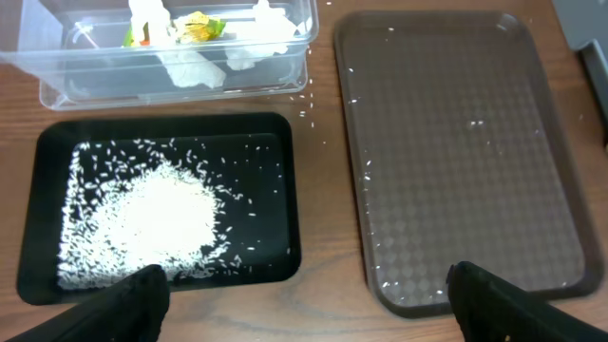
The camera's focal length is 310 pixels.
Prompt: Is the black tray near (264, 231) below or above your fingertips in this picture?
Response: above

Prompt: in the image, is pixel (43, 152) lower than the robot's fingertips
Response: no

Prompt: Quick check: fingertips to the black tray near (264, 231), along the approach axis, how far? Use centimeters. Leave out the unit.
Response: 21.9

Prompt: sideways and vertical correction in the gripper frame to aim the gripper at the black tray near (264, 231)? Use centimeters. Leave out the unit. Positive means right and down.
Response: (-4.8, 14.6)

